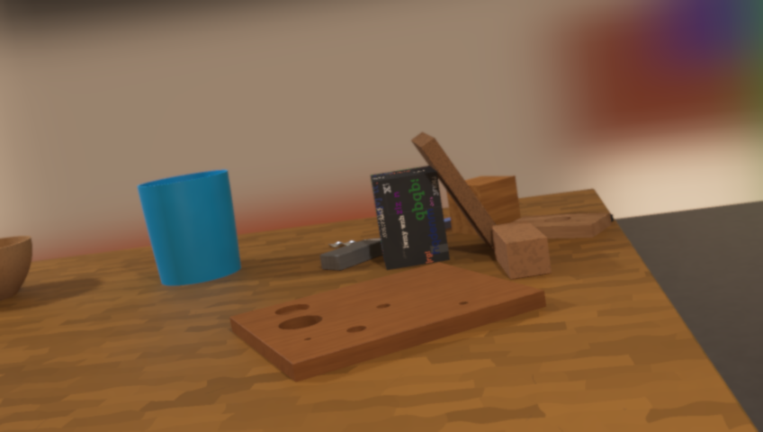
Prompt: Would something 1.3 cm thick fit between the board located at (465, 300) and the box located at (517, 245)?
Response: yes

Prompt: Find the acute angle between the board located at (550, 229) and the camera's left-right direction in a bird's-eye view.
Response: 35 deg

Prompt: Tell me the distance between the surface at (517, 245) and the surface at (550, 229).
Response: 14.0 cm

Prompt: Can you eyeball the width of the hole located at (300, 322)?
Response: 3.2 cm

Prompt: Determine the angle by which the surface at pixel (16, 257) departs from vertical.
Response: 11 deg

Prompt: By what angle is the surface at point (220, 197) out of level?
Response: 88 deg

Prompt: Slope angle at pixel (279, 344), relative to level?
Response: 0 deg

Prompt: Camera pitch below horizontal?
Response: 9 deg

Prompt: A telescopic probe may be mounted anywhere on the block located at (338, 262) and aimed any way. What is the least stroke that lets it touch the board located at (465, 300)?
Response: 10.8 cm

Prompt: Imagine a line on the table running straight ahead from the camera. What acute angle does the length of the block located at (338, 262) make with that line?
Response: 45 deg

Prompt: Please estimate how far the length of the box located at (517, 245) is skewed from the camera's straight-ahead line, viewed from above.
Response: 1 deg

